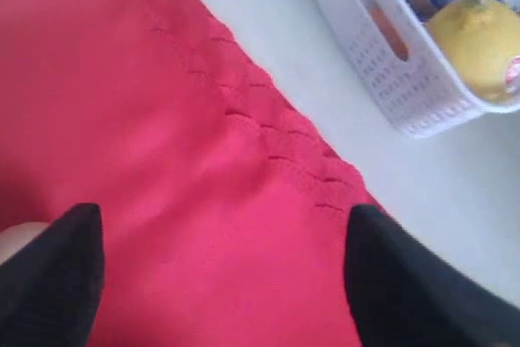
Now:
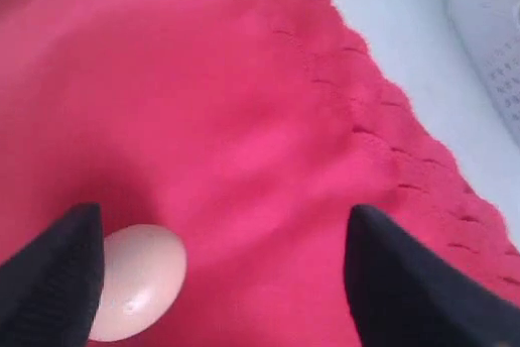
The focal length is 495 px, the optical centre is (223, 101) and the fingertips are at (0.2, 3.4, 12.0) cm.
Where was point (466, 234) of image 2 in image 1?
[329, 194]
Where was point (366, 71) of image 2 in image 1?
[234, 57]
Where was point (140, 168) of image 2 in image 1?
[34, 169]
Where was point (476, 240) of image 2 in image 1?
[339, 198]
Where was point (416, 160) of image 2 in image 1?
[282, 133]
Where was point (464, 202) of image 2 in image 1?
[326, 165]
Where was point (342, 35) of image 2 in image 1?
[209, 27]
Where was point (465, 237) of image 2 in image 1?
[328, 196]
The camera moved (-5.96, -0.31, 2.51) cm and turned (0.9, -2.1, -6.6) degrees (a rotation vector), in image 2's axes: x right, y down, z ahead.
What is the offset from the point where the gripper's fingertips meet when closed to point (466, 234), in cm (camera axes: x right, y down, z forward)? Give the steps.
In image 1: (329, 194)
Lens distortion: small
Corrected for the turn = (329, 194) rotated by (-0.9, 2.1, 6.6) degrees = (336, 216)
Parallax in x = 336 - 466 = -130 px
Pixels from centre = 336 - 223 = 113 px
Depth = (focal length × move right - pixels from centre × move ahead) / parallax = (495 × (-5.96) - 113 × 2.51) / (-130) = (-2950.2 - 283.63) / (-130) = -3233.83 / (-130) = 24.9 cm
Right of the camera ≈ 12.0 cm
Down from the camera ≈ 6.6 cm
From the fingertips = (right, down, depth) - fingertips = (12.0, 6.6, 24.9) - (0.2, 3.4, 12.0) = (11.8, 3.2, 12.9) cm
Between the fingers? no
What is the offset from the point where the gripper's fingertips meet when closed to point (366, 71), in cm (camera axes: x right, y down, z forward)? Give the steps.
In image 1: (234, 57)
Lens distortion: small
Corrected for the turn = (234, 57) rotated by (-0.9, 2.1, 6.6) degrees = (257, 67)
Parallax in x = 257 - 366 = -109 px
Pixels from centre = 257 - 223 = 34 px
Depth = (focal length × move right - pixels from centre × move ahead) / parallax = (495 × (-5.96) - 34 × 2.51) / (-109) = (-2950.2 - 85.34) / (-109) = -3035.54 / (-109) = 27.8 cm
Right of the camera = (x - centre x) × depth / focal length = (366 - 223) × 27.8 / 495 = 8.0 cm
Down from the camera = (y - centre y) × depth / focal length = (71 - 101) × 27.8 / 495 = -1.7 cm
From the fingertips = (right, down, depth) - fingertips = (8.0, -1.7, 27.8) - (0.2, 3.4, 12.0) = (7.8, -5.1, 15.8) cm
Between the fingers? no
